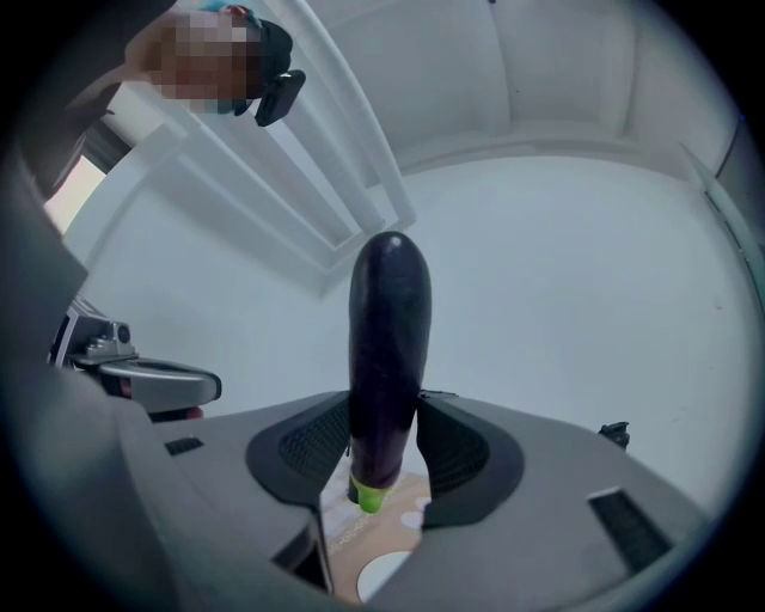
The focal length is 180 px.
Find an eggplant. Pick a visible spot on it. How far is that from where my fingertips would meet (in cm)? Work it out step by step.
Where the fingertips would meet: pixel (372, 388), depth ≈ 10.7 cm
Eggplant: pixel (389, 305), depth ≈ 8.9 cm
Ahead = object depth - fingertip depth = 8.9 - 10.7 = -1.8 cm
Right of the fingertips ≈ 1.0 cm
Down from the fingertips ≈ -5.2 cm
Distance = sqrt(ahead^2 + right^2 + down^2) = sqrt((-1.8)^2 + 1.0^2 + (-5.2)^2) = 5.6 cm
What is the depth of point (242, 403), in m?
0.558
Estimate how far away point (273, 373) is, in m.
0.708
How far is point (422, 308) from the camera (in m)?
0.094
